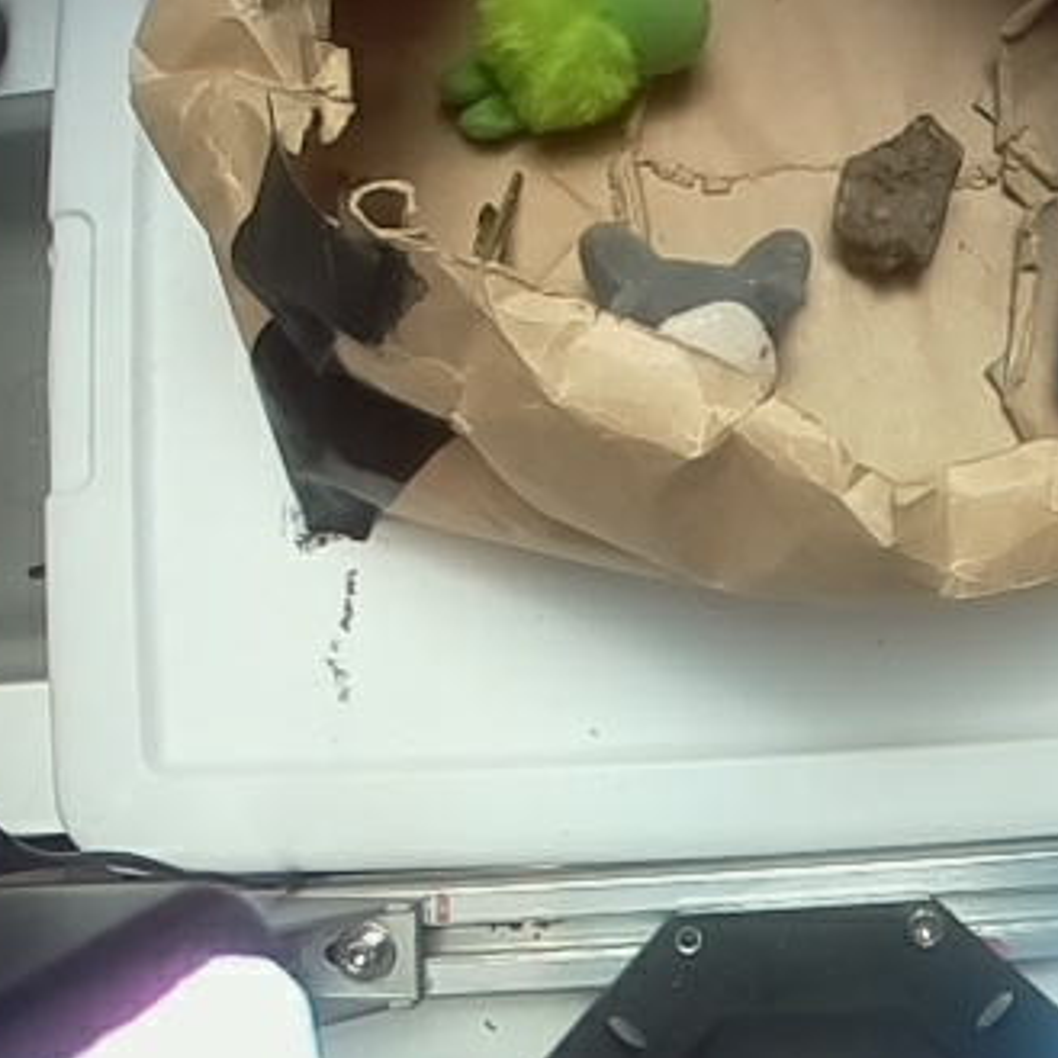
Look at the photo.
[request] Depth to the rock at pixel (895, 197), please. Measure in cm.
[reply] 27.6 cm
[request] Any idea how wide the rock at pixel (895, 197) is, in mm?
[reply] 29 mm
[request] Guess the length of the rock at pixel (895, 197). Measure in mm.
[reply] 41 mm
